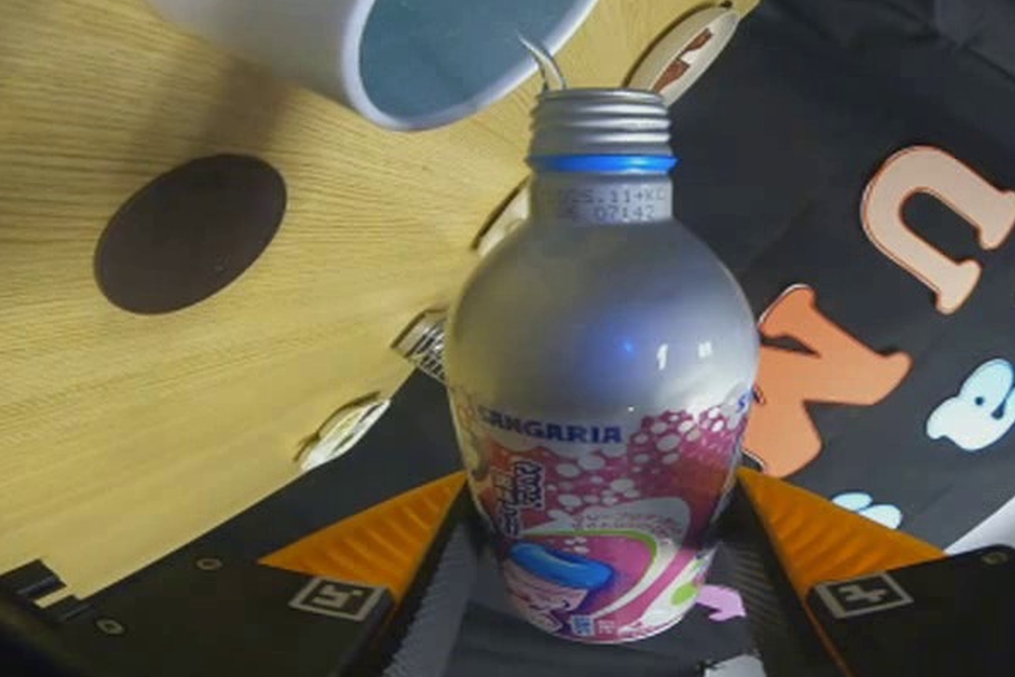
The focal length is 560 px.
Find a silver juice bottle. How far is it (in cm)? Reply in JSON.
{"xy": [598, 358], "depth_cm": 9.0}
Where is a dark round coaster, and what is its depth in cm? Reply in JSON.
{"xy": [190, 233], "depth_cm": 21.5}
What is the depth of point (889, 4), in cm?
65.9
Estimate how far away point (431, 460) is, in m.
0.957
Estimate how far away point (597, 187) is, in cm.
10.0
